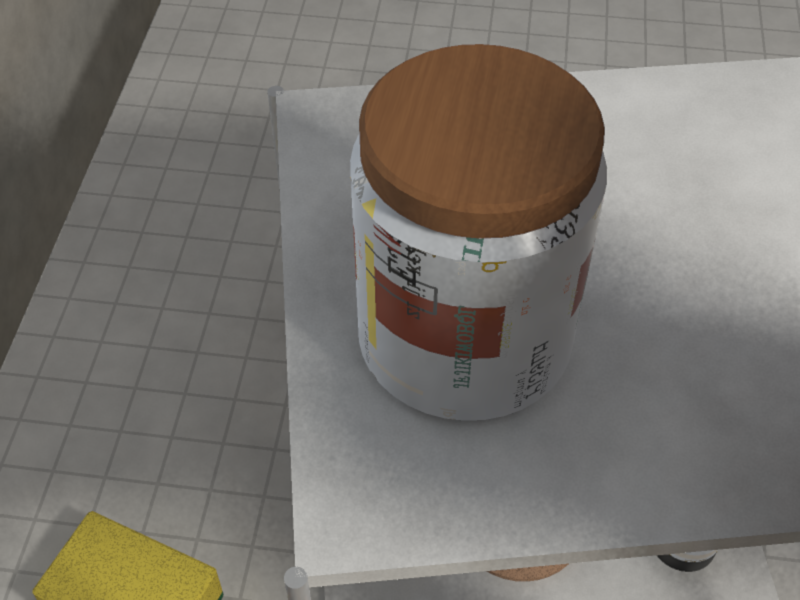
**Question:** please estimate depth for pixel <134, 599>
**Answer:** Approximately 671 millimeters.

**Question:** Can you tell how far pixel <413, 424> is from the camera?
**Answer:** That's 415 millimeters.

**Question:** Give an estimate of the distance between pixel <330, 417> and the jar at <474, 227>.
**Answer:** About 120 millimeters.

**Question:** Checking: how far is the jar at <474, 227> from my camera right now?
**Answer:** Approximately 330 millimeters.

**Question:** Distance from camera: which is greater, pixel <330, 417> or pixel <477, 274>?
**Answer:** Pixel <330, 417> is farther.

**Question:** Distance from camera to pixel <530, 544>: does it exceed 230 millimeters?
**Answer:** Yes

